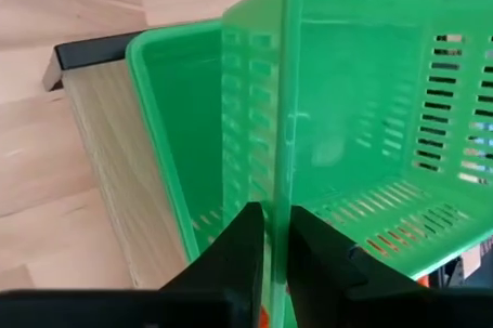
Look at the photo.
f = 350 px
Prompt: In 3D, how far are the fingertips from the green basket near (392, 51)? Answer in mm.
Response: 151 mm

